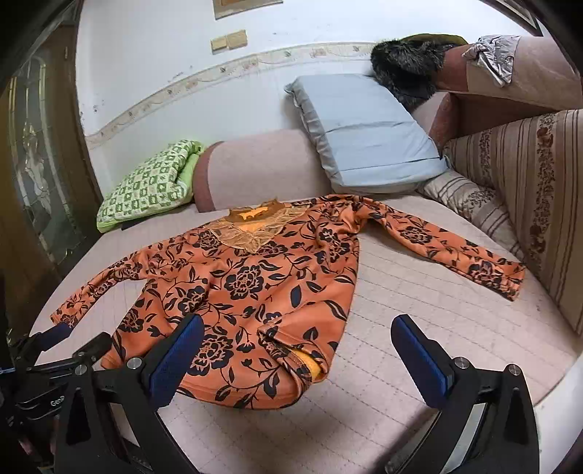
further back: pixel column 238, row 312 or pixel column 342, row 222	pixel column 342, row 222
further back: pixel column 298, row 94 or pixel column 184, row 414	pixel column 298, row 94
further back: pixel column 274, row 303 or pixel column 244, row 61	pixel column 244, row 61
distance from camera to pixel column 378, row 399 (millimetres)	189
point-to-point distance pixel column 342, row 222–pixel column 238, row 312 (millimetres)	263
range pixel column 274, row 303 to pixel column 244, row 61 (millimetres)	967
